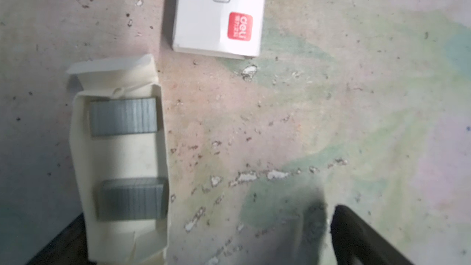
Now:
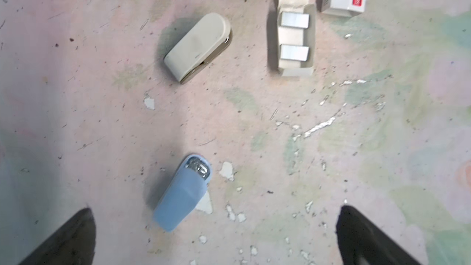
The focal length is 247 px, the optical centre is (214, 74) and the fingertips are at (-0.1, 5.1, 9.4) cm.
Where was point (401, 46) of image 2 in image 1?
[365, 94]
